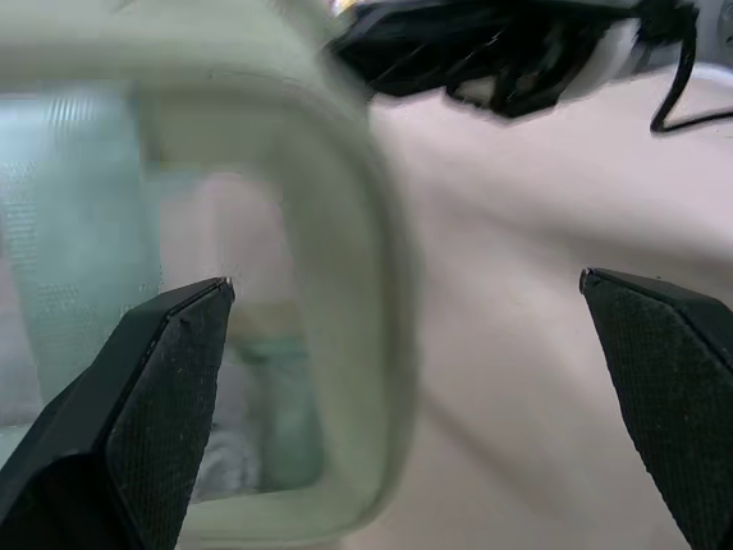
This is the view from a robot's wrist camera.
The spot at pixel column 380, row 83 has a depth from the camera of 16.5 centimetres.
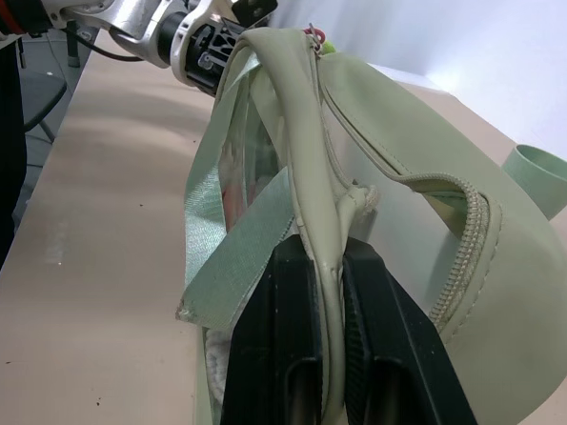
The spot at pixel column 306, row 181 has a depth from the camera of 9.4 centimetres.
